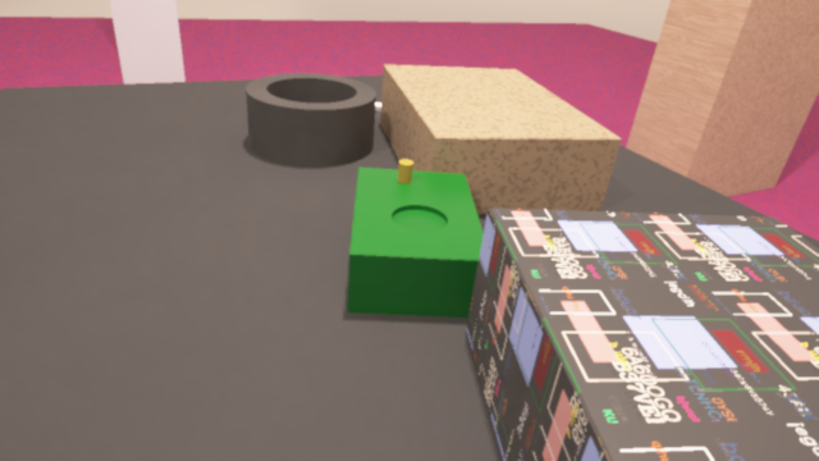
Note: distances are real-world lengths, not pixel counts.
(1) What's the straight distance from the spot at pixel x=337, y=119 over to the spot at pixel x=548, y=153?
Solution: around 16.4 cm
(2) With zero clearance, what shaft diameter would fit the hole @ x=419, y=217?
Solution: around 3.2 cm
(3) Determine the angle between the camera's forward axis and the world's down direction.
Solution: around 60 deg
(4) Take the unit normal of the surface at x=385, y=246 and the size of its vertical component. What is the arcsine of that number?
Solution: around 90 deg
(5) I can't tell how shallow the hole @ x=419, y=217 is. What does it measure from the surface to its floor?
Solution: around 0.3 cm
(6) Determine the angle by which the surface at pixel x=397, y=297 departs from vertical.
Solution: around 0 deg
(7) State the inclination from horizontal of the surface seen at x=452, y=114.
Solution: around 0 deg
